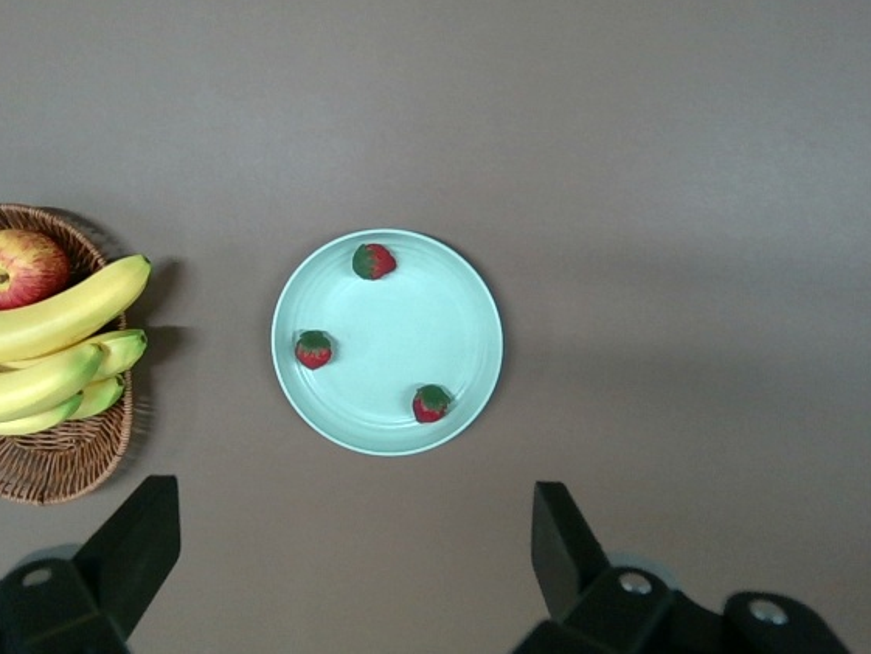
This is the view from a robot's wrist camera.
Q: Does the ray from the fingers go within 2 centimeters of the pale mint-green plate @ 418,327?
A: no
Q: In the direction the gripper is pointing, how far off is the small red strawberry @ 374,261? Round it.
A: 34 centimeters
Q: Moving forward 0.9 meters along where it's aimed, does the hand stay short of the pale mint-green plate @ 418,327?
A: no
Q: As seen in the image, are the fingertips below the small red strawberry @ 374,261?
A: yes
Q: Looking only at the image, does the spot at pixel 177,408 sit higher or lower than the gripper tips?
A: higher
